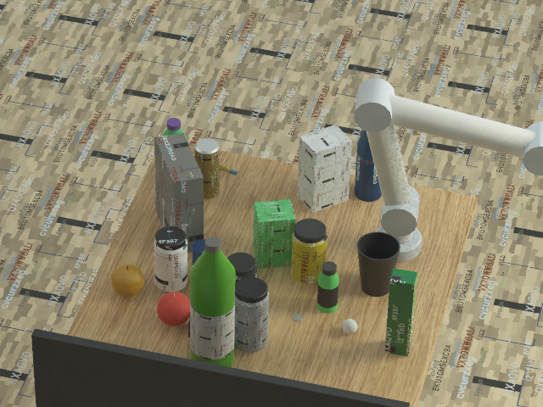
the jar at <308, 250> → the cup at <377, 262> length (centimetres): 15
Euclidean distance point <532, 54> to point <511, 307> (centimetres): 110
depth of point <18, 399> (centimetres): 543
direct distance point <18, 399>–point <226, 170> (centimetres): 88
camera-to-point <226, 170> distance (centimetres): 497
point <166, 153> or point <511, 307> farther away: point <511, 307>
